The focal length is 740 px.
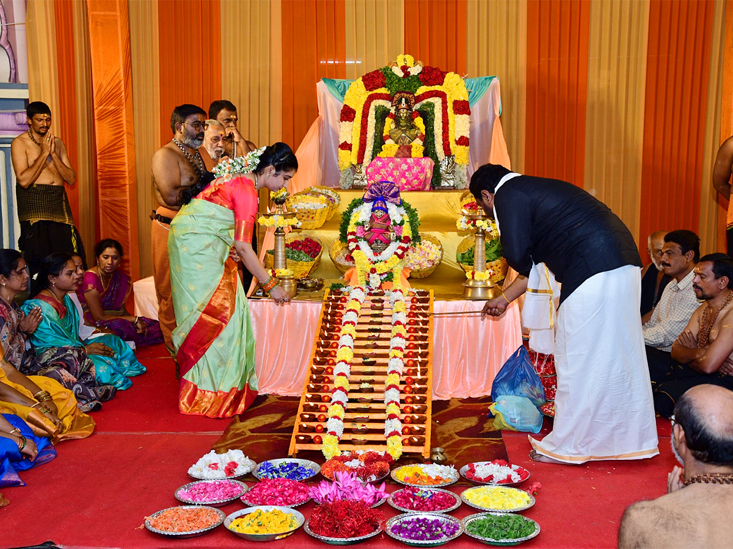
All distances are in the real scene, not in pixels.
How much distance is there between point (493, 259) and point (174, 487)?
10.3ft

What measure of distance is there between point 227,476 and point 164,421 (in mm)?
1199

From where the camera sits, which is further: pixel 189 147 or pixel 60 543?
pixel 189 147

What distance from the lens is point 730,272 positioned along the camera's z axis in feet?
14.2

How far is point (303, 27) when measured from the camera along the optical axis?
28.3 feet

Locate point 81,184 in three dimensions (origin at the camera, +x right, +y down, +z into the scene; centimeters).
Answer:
(-315, -100, 813)

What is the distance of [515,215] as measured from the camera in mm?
3939

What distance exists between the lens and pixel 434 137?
24.4 feet

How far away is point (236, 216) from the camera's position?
4781 millimetres

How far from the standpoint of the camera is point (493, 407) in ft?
14.8

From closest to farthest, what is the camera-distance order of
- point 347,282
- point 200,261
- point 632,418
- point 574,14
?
point 632,418, point 200,261, point 347,282, point 574,14

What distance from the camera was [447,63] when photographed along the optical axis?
855 centimetres

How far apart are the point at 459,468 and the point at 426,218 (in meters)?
3.24

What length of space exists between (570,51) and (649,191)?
1.84 m

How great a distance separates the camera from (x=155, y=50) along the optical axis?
8766mm

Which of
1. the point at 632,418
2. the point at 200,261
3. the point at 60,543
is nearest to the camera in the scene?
the point at 60,543

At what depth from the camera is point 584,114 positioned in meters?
8.47

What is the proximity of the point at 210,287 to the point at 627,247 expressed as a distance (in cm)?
257

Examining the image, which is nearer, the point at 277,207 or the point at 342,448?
the point at 342,448

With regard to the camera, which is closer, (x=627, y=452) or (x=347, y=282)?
(x=627, y=452)

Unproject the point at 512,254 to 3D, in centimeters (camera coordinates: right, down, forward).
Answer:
(80, -11, 402)

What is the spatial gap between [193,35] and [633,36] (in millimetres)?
5075

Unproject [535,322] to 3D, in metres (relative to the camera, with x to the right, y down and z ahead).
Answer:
(1.00, 0.29, 4.34)
